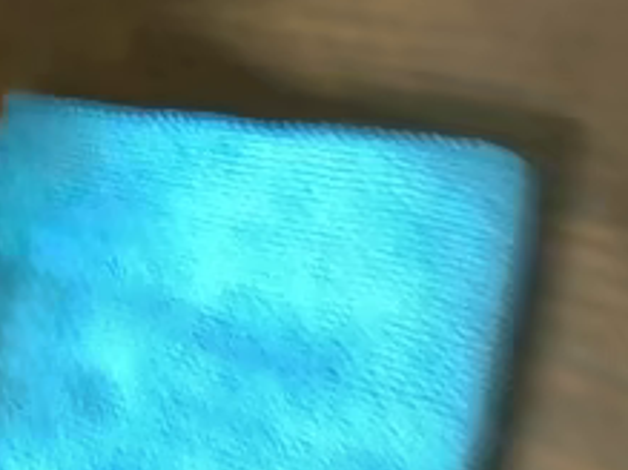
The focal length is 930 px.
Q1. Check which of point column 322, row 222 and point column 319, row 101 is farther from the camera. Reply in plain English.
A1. Looks like point column 319, row 101.

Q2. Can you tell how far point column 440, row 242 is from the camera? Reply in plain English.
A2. Maybe 8.0in.

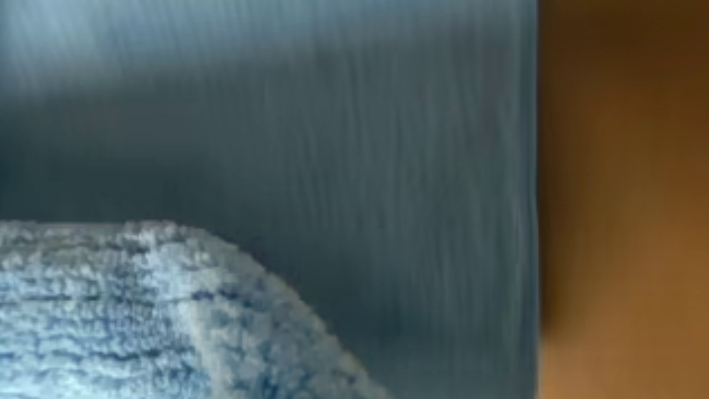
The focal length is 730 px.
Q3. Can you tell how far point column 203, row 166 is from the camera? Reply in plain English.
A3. Maybe 7.5in.

